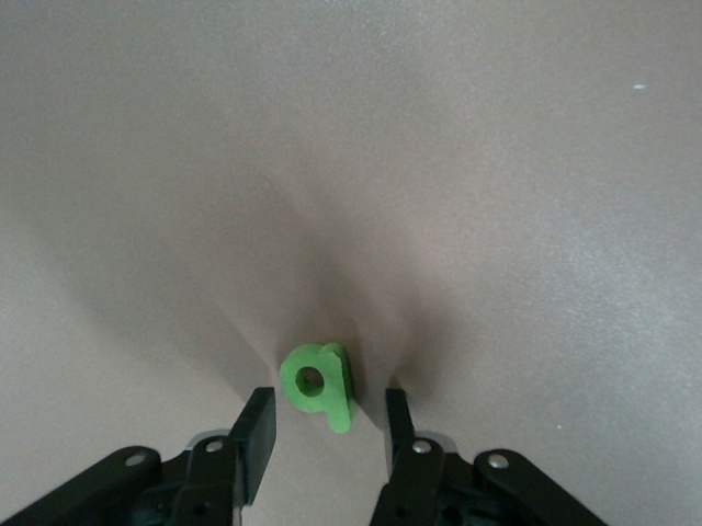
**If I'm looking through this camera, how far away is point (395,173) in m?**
approximately 0.135 m

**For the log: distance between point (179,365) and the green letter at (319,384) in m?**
approximately 0.056 m

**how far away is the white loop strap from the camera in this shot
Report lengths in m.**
I can't spot any white loop strap.

